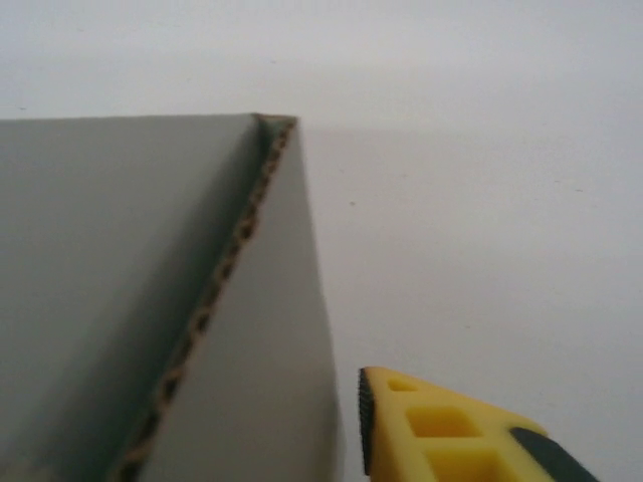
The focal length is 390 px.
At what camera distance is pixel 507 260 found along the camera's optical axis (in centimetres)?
15.8

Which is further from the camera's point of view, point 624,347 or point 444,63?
point 444,63

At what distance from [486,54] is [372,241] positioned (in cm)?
12.5

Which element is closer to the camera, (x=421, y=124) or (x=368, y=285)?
(x=368, y=285)

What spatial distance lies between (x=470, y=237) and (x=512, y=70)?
99 mm

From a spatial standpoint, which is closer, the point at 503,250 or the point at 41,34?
the point at 503,250

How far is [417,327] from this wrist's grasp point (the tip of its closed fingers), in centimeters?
6.8

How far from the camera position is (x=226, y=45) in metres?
0.243

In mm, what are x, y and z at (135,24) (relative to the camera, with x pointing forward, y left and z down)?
(268, 130, -149)

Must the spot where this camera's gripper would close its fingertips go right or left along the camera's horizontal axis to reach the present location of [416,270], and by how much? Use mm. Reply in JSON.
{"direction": "right", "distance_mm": 37}

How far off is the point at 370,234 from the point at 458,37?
0.130 m

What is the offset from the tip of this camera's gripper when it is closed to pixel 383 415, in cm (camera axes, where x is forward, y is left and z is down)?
(-2.4, -1.0, -0.4)

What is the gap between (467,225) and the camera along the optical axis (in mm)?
167

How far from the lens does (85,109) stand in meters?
0.236

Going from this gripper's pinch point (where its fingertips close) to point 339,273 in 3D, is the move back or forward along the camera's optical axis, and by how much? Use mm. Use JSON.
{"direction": "forward", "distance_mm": 73}

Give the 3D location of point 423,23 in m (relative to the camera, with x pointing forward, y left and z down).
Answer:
(0.225, -0.058, -0.125)

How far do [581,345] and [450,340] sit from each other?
4.6 cm

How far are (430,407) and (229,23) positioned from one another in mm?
261

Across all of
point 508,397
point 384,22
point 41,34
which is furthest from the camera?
point 41,34

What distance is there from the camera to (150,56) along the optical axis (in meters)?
0.249

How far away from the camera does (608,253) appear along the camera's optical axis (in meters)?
0.153

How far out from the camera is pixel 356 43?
22.5 cm

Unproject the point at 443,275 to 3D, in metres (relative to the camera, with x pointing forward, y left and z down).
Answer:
(0.159, -0.049, 0.014)

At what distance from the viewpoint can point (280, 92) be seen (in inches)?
8.55

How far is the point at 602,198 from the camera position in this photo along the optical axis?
163 millimetres

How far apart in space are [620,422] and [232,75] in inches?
9.46

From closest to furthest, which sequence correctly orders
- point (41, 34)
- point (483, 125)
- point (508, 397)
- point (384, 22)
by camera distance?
1. point (508, 397)
2. point (483, 125)
3. point (384, 22)
4. point (41, 34)
